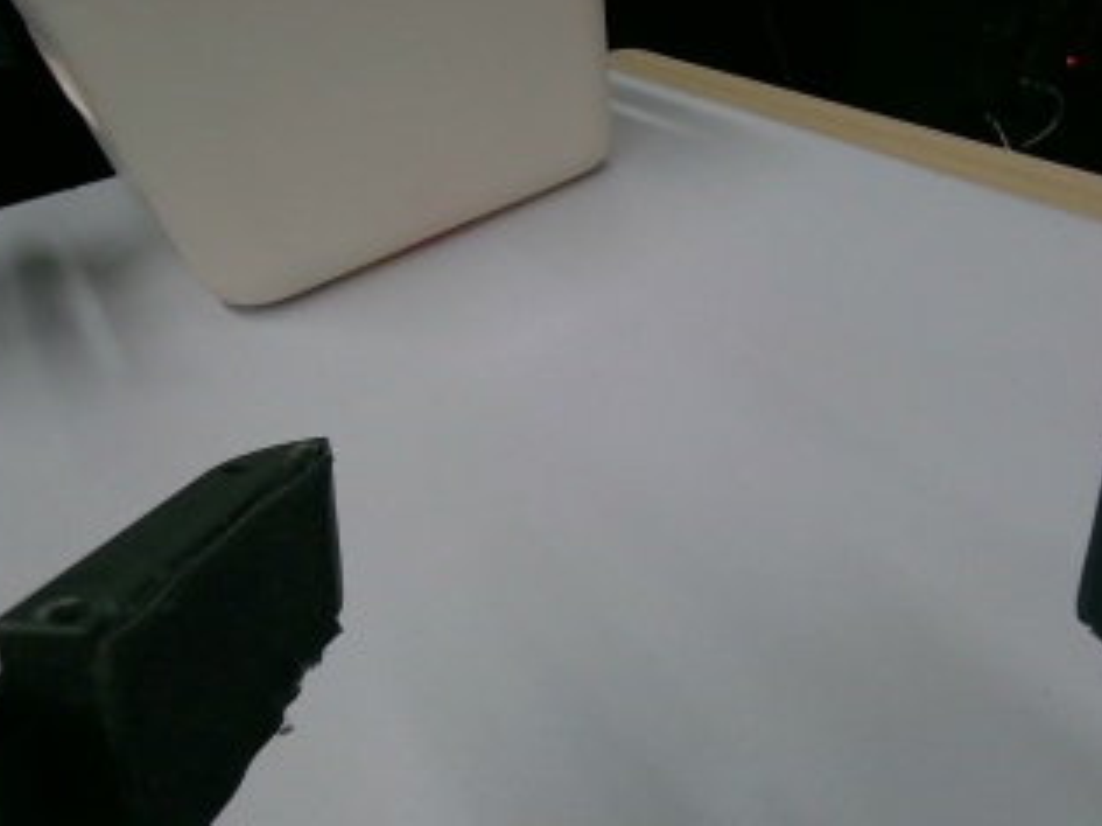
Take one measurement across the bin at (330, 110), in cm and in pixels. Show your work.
Actual span ≈ 24.5 cm
Edges: (103, 147), (606, 147)
Span in the image = 606 − 103 = 503 px
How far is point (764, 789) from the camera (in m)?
0.182
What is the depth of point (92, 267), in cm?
42.2
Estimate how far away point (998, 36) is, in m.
1.427
